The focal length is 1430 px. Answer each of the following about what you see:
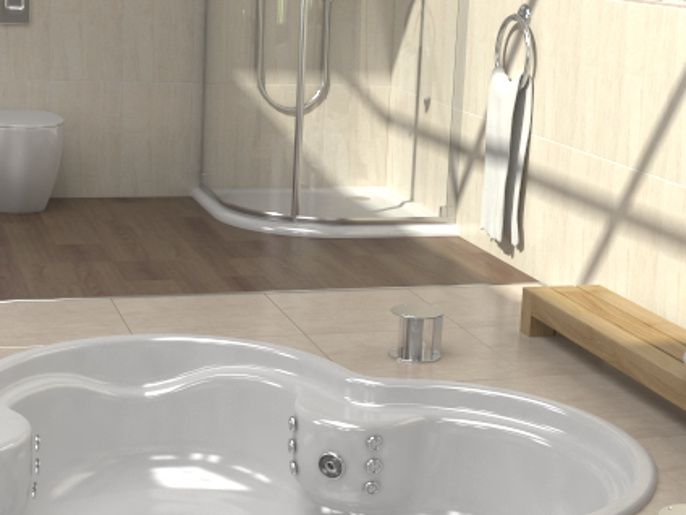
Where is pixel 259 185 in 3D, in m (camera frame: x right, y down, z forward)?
(-0.33, -0.29, 5.68)

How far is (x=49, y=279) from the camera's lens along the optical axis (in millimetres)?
4765

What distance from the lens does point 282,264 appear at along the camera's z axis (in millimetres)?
5124

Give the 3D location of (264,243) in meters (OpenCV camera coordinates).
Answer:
(-0.30, -0.05, 5.45)

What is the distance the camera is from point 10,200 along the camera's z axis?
573cm

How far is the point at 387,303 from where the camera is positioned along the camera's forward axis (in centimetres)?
466

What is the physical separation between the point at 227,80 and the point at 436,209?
99cm

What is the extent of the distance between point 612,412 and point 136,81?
10.3ft

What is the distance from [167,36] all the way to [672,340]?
9.98ft

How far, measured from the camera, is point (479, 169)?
18.1 feet

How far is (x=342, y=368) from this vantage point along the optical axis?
3.88 meters

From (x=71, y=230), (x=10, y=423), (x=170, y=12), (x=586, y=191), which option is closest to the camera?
(x=10, y=423)

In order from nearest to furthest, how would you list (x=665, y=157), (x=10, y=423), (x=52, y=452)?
(x=10, y=423), (x=52, y=452), (x=665, y=157)

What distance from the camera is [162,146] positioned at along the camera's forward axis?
6237 millimetres

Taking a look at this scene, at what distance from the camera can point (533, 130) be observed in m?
5.06

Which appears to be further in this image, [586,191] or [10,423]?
[586,191]

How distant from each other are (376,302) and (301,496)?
3.06ft

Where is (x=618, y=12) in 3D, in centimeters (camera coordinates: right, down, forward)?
(86, -77, 445)

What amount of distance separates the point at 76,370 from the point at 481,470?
1.15 metres

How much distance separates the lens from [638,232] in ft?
14.4

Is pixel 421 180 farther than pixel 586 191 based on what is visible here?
Yes

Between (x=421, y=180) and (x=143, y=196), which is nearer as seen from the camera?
(x=421, y=180)

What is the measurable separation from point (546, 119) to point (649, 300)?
91 centimetres
